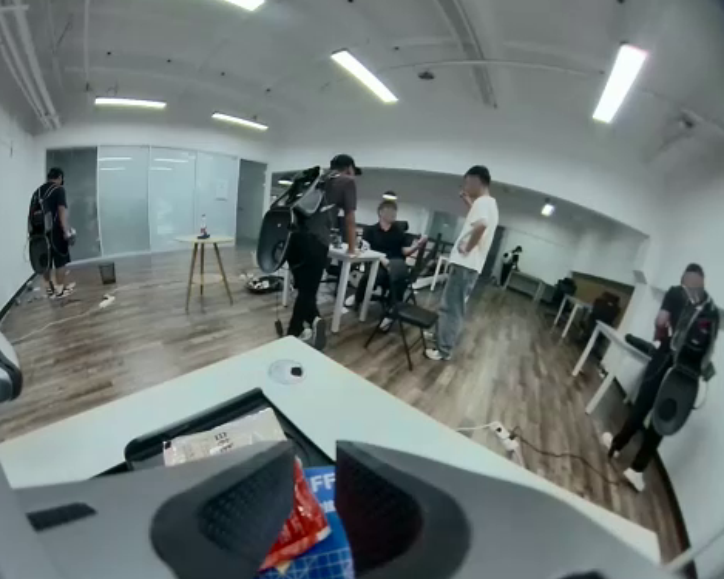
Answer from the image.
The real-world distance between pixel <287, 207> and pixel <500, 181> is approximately 3.5 m.
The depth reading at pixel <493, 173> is 3.4 m.
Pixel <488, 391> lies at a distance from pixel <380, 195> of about 4.4 m.
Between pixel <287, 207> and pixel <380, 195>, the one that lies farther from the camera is pixel <380, 195>.
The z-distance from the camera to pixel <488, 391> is 1.7 m.
